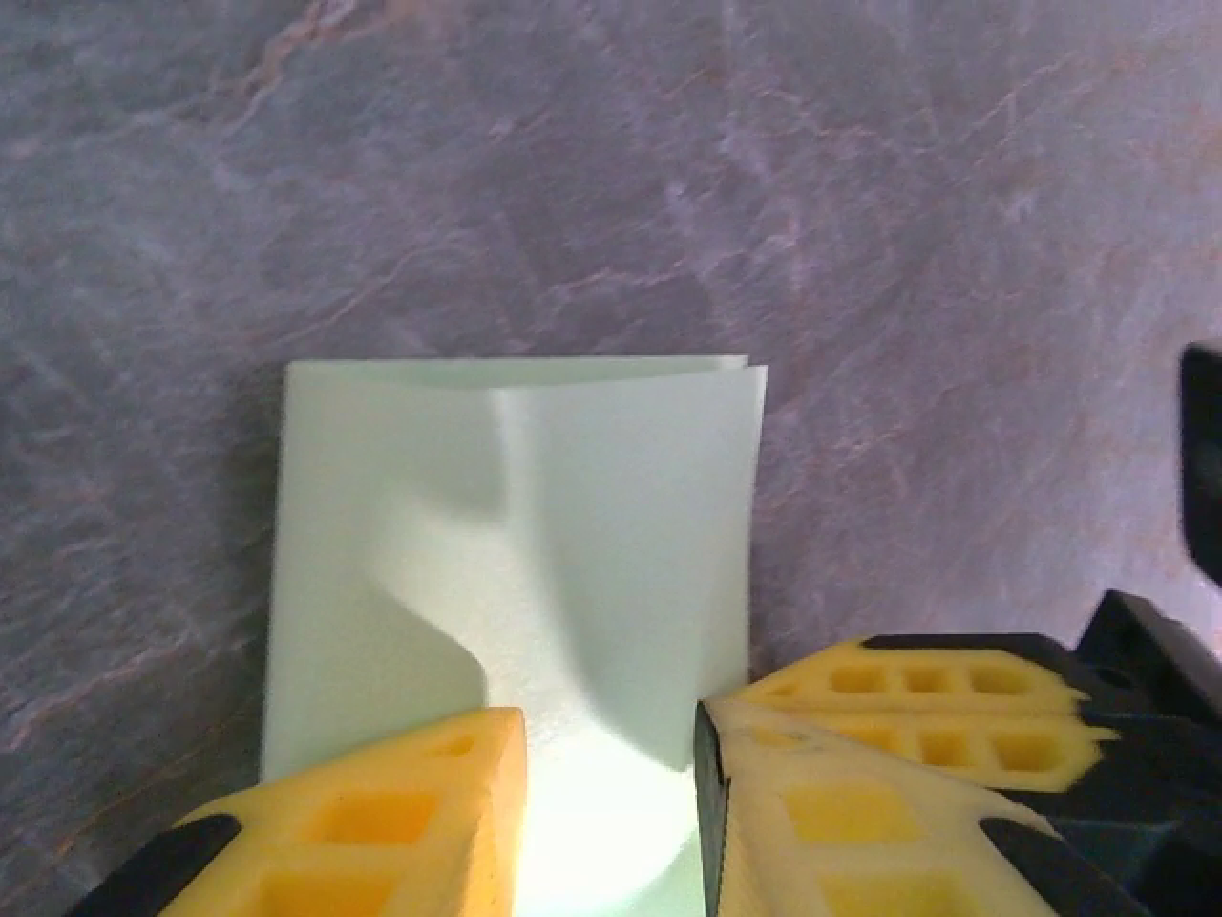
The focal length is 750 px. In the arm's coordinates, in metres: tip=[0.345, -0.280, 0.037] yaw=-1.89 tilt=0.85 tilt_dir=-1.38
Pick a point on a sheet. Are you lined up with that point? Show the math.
Sheet: at (516, 535)
Where the gripper would land, going straight down: (520, 698)
Error right in the image ≈ -0.002 m
Error up in the image ≈ 0.024 m
Image right, in the arm's axes = (cos(yaw), sin(yaw)) = (cos(-1.89), sin(-1.89)) = (-0.314, -0.949)
Image up, in the arm's axes = (-sin(yaw), cos(yaw)) = (0.949, -0.314)
Move = error right × image right + error up × image up = -0.002 × (-0.314, -0.949) + 0.024 × (0.949, -0.314) = (0.023, -0.006) m
New position = tip + move = (0.345, -0.280) + (0.023, -0.006) = (0.368, -0.286) m
Length of the move = √(0.023² + (-0.006)²) = 0.024 m
Lined up (within 0.02 m)? 0.024 ≥ 0.02, so no
